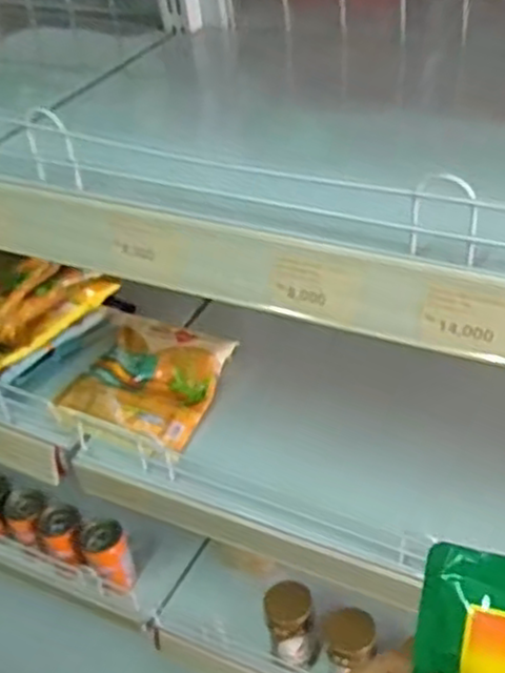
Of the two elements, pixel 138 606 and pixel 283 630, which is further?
pixel 138 606

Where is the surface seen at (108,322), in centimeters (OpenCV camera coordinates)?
(-15.4, -1.3, 83.5)

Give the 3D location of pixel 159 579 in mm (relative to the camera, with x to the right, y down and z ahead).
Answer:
(-121, 319, 977)

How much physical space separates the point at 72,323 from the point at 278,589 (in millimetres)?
361

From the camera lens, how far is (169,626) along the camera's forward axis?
0.920m

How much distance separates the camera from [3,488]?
1012mm

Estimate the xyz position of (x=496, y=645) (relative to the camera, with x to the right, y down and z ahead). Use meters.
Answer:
(0.101, 0.128, 0.299)

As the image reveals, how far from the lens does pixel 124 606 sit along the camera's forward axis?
95.0 centimetres

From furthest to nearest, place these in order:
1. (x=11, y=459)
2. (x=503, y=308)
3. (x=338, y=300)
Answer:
1. (x=11, y=459)
2. (x=338, y=300)
3. (x=503, y=308)

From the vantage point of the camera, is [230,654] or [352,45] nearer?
[352,45]

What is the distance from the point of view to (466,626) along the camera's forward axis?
1.003ft

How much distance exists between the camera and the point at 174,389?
29.09 inches

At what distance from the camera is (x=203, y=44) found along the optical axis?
0.729 m

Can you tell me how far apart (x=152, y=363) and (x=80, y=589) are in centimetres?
39.8

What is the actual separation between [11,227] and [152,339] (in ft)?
0.914

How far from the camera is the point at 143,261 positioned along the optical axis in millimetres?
455

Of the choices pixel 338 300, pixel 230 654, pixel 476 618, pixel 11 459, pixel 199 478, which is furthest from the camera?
pixel 230 654

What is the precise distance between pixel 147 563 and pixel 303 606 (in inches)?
10.40

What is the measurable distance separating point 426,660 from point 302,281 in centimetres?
19.8

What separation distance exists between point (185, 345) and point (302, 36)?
0.990ft

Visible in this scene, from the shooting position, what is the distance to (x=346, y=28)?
689 mm

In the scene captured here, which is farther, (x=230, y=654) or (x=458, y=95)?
(x=230, y=654)

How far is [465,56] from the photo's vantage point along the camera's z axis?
69.9 cm
